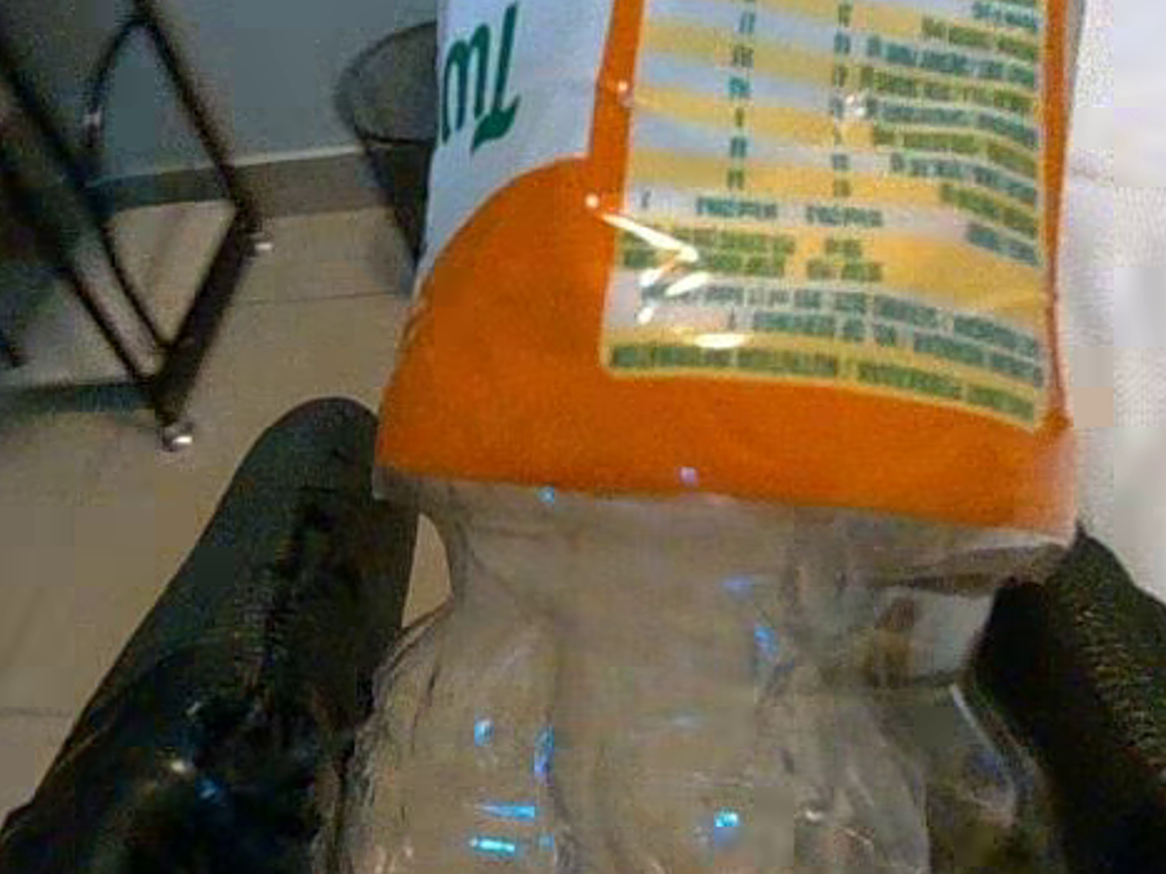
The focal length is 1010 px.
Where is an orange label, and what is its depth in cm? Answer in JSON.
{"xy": [745, 235], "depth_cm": 6.0}
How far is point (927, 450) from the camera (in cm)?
5.8
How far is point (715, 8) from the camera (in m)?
0.06
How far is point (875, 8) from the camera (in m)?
0.06
